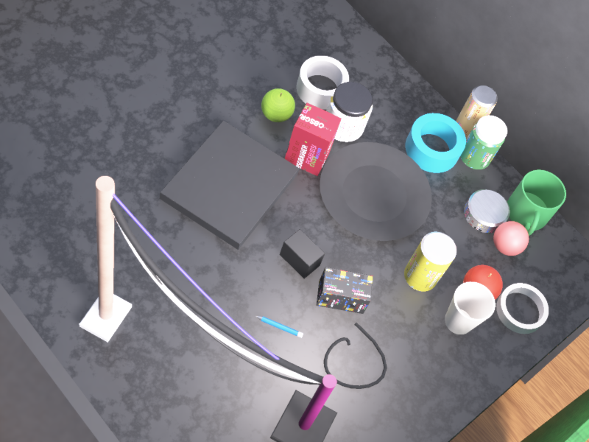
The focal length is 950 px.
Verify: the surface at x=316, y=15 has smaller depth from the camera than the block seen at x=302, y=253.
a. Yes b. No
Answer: b
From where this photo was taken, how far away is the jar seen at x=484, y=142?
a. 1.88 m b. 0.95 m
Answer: a
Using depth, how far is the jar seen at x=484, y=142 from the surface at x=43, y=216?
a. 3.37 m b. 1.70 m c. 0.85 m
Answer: c
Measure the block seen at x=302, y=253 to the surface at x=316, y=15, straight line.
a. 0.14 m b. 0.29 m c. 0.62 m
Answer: c
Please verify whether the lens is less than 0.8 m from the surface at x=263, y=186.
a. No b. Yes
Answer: a
